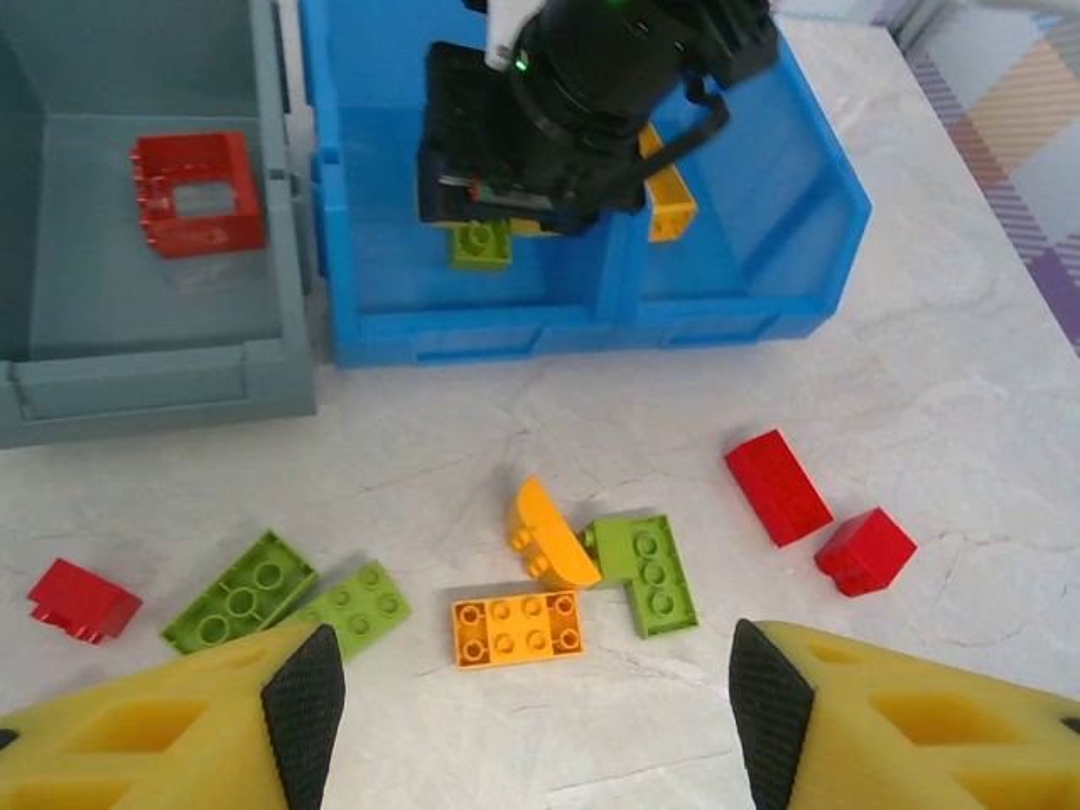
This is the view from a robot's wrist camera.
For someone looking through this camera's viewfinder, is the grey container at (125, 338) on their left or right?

left

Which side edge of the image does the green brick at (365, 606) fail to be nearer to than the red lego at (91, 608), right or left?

left

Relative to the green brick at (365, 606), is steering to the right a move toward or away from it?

away from

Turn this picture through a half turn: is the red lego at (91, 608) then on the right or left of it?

right

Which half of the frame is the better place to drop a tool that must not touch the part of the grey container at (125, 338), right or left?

right

